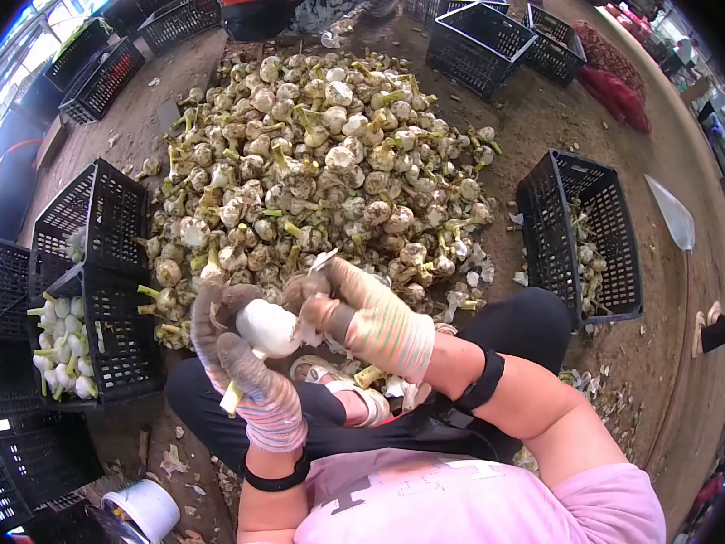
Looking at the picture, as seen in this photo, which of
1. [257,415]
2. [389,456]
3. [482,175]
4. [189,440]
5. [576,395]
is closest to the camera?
[257,415]

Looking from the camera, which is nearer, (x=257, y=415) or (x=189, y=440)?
(x=257, y=415)

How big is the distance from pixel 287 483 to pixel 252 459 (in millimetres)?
44

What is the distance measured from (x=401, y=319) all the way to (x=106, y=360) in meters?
0.589

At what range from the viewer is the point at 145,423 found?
48.9 centimetres

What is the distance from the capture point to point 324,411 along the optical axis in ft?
1.583

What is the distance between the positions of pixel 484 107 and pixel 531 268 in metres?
0.594

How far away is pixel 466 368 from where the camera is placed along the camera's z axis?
0.218 metres

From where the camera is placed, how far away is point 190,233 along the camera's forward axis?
47.4 centimetres

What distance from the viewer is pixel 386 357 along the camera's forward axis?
0.659 feet

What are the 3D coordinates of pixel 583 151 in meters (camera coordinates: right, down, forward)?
(0.921, -0.512, 0.801)

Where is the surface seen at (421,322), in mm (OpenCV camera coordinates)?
(48, 40, 217)

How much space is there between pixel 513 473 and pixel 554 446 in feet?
0.179

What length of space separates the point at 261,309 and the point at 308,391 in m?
0.387

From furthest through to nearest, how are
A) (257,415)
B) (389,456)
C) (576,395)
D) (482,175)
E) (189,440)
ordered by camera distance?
(482,175), (189,440), (389,456), (576,395), (257,415)

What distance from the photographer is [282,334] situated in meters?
0.202

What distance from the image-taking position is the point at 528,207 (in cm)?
70.4

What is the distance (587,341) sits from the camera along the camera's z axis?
0.677 metres

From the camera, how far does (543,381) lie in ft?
0.709

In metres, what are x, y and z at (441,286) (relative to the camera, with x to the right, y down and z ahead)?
(0.202, 0.036, 0.695)

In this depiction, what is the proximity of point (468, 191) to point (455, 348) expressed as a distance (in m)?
0.595

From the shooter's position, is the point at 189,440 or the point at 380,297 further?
the point at 189,440

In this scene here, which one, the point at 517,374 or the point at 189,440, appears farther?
the point at 189,440
